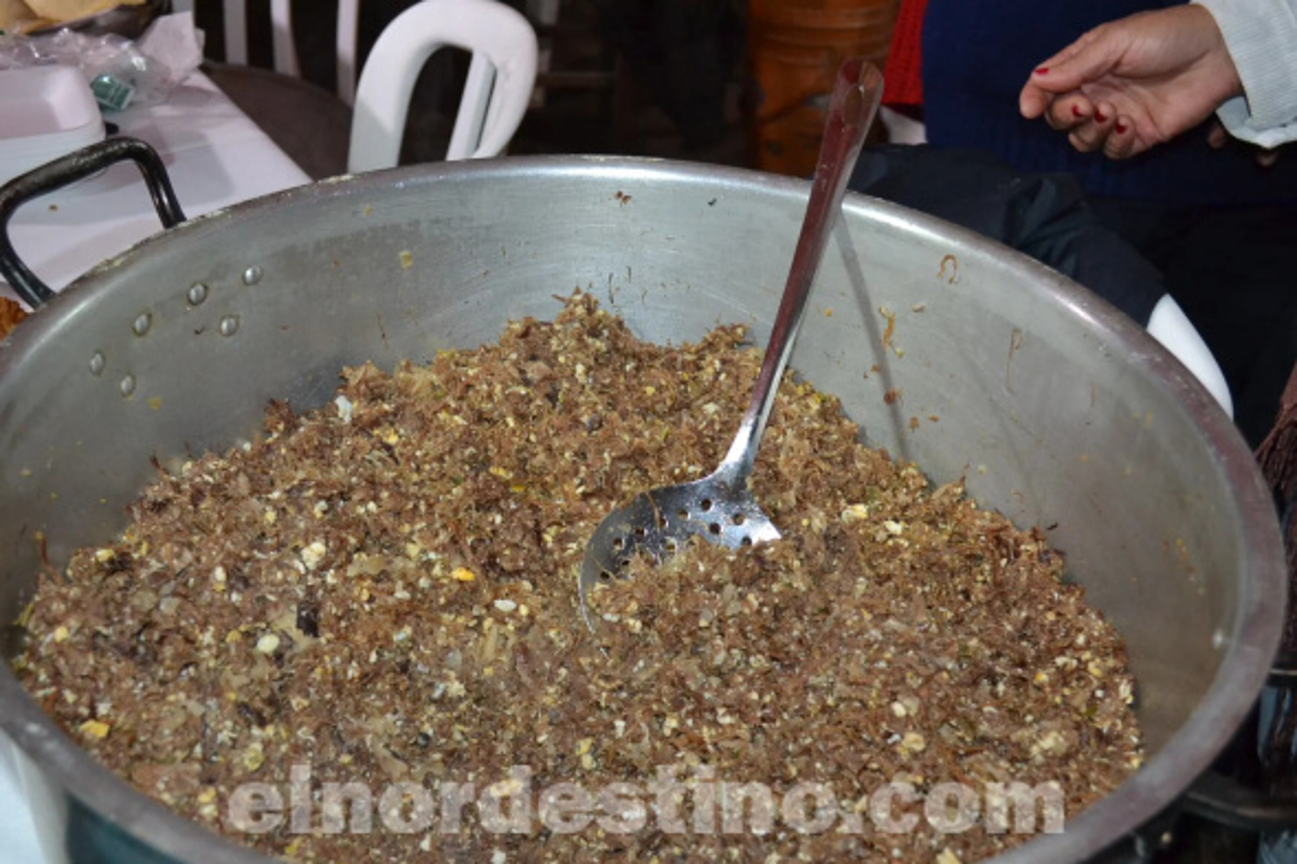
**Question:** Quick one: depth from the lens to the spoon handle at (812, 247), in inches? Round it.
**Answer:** approx. 35 inches

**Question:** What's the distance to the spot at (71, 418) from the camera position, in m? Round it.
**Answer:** approx. 0.84 metres

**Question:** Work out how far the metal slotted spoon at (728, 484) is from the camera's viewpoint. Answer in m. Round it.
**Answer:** approx. 0.93 metres

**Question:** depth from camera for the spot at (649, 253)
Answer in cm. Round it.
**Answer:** approx. 98 centimetres

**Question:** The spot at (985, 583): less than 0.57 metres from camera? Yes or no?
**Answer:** no

